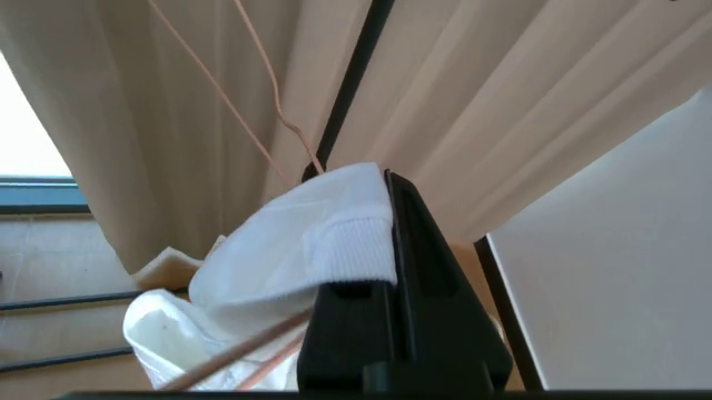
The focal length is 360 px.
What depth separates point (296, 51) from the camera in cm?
40.4

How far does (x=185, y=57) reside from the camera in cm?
39.6

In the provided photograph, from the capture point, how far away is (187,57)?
15.62 inches
